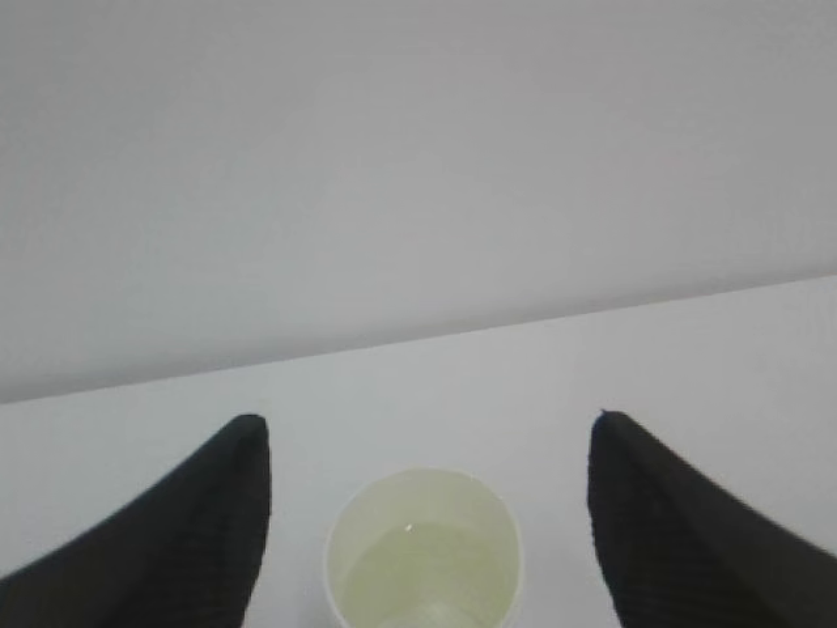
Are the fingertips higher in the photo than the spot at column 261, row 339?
no
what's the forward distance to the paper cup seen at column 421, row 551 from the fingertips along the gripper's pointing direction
0.147 meters
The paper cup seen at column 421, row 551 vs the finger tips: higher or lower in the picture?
lower
